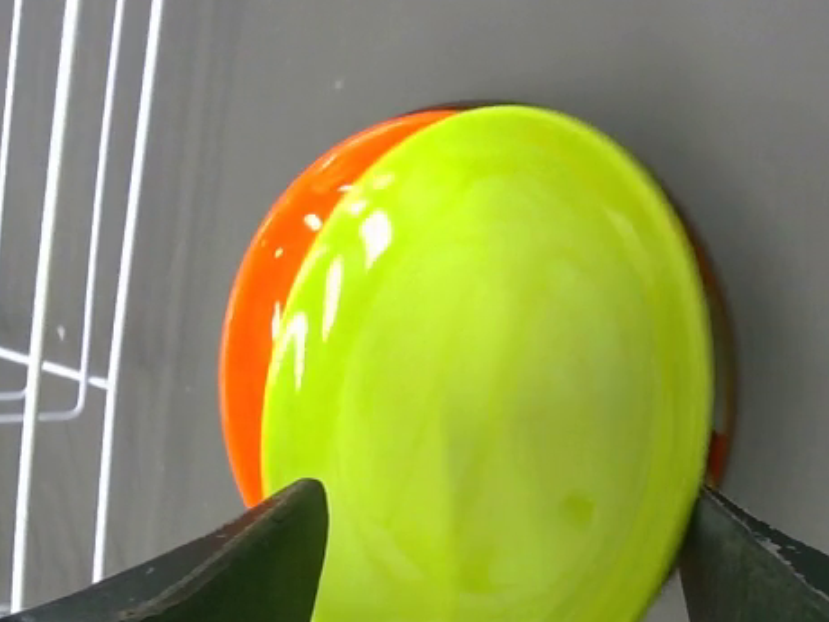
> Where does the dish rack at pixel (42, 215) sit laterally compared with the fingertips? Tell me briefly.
Around 19.9 cm to the left.
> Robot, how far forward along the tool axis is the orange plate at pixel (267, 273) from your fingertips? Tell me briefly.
Roughly 8.6 cm.
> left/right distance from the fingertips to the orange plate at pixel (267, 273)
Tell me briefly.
Just about 7.2 cm to the left.
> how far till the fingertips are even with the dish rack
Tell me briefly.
About 17.2 cm, forward only.
